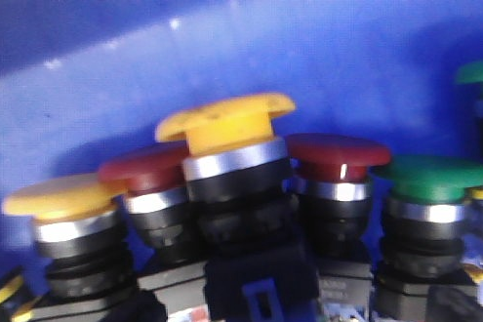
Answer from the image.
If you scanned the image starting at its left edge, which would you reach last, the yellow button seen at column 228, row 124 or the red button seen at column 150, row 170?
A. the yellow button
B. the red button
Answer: A
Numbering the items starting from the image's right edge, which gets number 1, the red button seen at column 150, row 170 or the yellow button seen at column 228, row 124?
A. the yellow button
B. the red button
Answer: A
